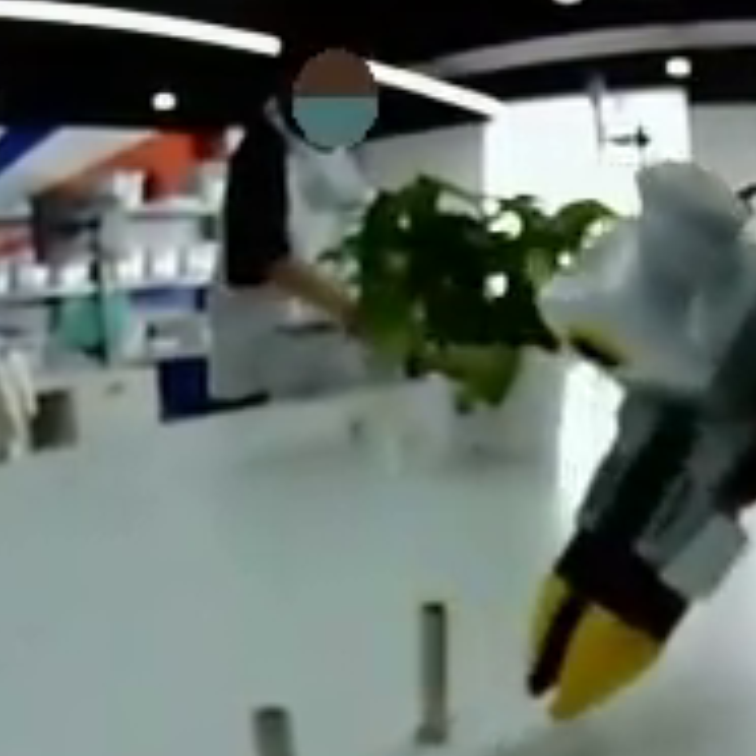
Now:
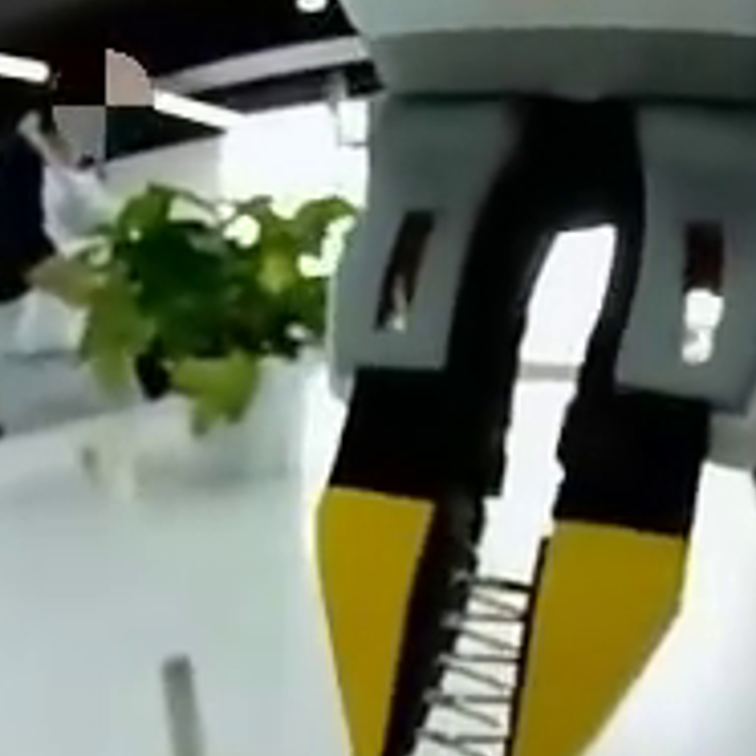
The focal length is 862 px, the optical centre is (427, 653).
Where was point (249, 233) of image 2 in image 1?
[513, 229]
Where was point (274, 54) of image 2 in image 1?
[532, 44]
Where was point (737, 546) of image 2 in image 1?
out of view
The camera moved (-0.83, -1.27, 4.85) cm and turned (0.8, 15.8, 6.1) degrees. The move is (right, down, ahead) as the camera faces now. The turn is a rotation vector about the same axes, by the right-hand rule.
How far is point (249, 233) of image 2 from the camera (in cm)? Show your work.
In image 1: (513, 229)
Lens distortion: too large to triangulate
Depth by eye ~ 77.1 cm
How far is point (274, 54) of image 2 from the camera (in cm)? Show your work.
In image 1: (532, 44)
Lens distortion: too large to triangulate
Depth by eye ~ 398.1 cm
